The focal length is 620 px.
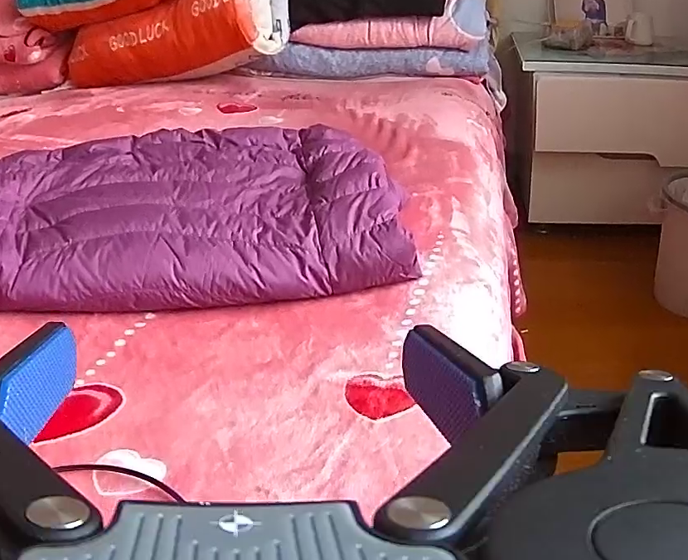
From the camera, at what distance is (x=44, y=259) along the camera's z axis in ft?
1.618

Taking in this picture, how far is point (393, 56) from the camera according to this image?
4.232 ft

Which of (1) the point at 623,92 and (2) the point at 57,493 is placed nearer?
(2) the point at 57,493

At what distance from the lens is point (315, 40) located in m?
1.310

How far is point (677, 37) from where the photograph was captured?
4.581ft

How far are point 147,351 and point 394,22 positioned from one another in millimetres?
1025

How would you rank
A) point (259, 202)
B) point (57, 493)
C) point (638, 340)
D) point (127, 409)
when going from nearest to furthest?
point (57, 493), point (127, 409), point (259, 202), point (638, 340)

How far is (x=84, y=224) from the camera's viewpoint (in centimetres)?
54.2

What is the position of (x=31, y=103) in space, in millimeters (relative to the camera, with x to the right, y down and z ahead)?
(-779, -432, 1358)

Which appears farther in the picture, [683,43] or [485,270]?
[683,43]

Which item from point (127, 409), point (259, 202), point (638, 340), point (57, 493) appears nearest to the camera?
point (57, 493)

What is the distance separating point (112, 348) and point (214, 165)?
0.248 m

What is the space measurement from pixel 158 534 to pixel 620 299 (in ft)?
4.613

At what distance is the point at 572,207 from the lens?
1.455 metres

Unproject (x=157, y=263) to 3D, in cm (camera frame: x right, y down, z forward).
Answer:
(-15.7, -1.2, 50.5)

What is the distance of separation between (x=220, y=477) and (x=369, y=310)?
215mm

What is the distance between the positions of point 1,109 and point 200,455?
137.9 centimetres

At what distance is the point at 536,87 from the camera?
1.289 m

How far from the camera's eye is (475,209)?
0.755 metres

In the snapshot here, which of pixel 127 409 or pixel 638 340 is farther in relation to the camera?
pixel 638 340

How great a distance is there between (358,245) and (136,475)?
0.278 metres

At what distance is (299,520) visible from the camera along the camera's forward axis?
63mm

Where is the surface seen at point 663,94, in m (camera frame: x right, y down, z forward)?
(0.758, -0.397, 1.253)
